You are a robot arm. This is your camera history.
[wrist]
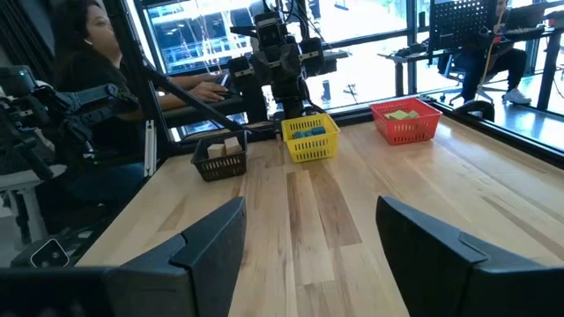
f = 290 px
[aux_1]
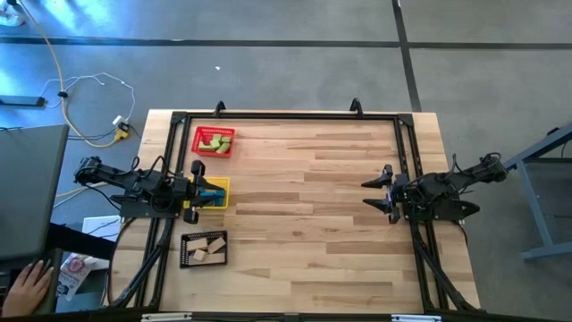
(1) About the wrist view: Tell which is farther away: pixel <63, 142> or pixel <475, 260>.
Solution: Pixel <63, 142>.
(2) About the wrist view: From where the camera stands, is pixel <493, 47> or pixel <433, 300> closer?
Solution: Pixel <433, 300> is closest.
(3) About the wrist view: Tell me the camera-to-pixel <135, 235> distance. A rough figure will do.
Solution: Somewhere near 0.46 metres.
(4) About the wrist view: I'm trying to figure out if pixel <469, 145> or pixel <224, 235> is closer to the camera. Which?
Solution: Pixel <224, 235> is the nearer one.
